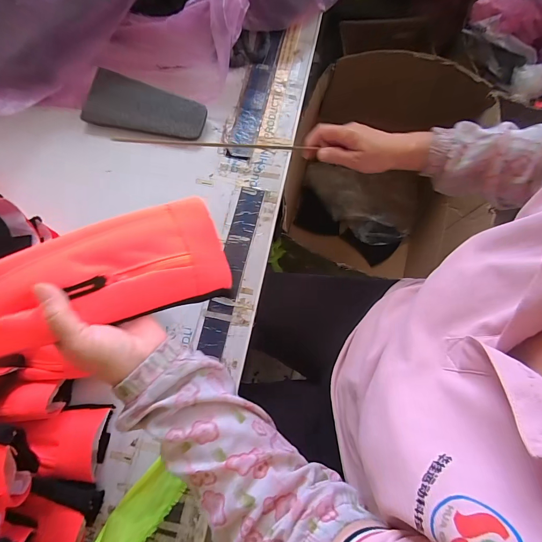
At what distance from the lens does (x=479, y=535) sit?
0.508 ft

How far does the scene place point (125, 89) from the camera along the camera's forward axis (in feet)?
1.78

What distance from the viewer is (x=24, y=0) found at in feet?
1.59

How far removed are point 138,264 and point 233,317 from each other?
20.9 centimetres

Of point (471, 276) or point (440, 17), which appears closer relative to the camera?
point (471, 276)

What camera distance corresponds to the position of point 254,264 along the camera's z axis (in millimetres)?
504

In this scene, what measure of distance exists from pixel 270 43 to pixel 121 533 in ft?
2.61

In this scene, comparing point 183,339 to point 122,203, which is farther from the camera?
point 122,203

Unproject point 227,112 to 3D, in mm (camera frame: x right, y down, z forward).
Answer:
(-76, -278, 561)

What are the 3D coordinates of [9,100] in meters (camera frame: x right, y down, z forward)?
(-0.434, -0.283, 0.528)

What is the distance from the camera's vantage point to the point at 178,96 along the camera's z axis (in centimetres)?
54.9

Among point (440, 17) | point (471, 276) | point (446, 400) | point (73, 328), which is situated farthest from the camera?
point (440, 17)

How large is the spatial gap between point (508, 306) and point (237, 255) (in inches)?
14.01

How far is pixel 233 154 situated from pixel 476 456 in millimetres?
510

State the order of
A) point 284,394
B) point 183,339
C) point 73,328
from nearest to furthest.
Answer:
1. point 73,328
2. point 183,339
3. point 284,394

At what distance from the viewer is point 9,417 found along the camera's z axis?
39.1 centimetres

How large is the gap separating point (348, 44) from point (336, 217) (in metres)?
0.67

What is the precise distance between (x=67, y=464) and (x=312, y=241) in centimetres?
102.2

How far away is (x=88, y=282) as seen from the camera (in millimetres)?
280

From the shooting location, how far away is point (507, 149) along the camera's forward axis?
383mm

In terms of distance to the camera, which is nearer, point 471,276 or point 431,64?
point 471,276

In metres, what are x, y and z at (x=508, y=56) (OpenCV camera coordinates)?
(0.739, -0.667, 0.990)

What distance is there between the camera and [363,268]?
1227 millimetres
